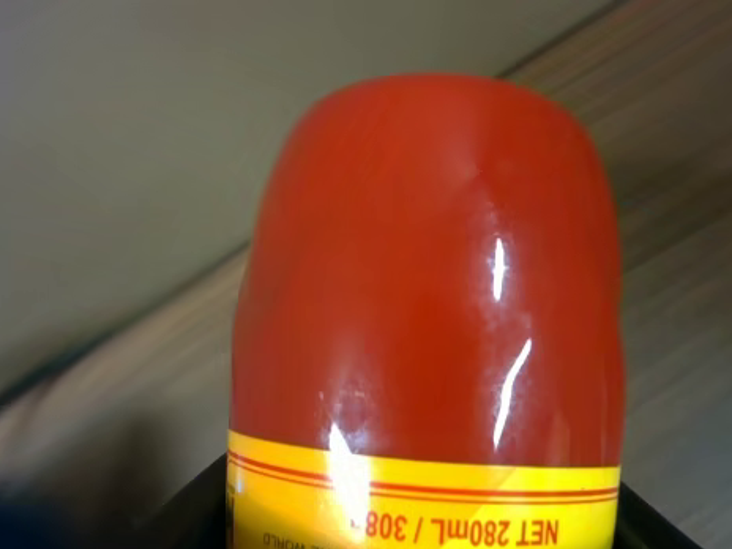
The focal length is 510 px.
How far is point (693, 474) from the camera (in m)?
0.215
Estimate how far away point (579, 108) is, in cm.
28.0
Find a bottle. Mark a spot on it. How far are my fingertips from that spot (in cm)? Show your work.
Where the fingertips would meet: at (408, 470), depth ≈ 9.5 cm
Bottle: at (426, 418), depth ≈ 6.2 cm
Ahead = object depth − fingertip depth = 6.2 − 9.5 = -3.3 cm
Right of the fingertips ≈ 0.2 cm
Down from the fingertips ≈ -1.8 cm
Total distance = √(ahead² + right² + down²) = √((-3.3)² + 0.2² + (-1.8)²) = 3.8 cm
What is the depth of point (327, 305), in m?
0.067
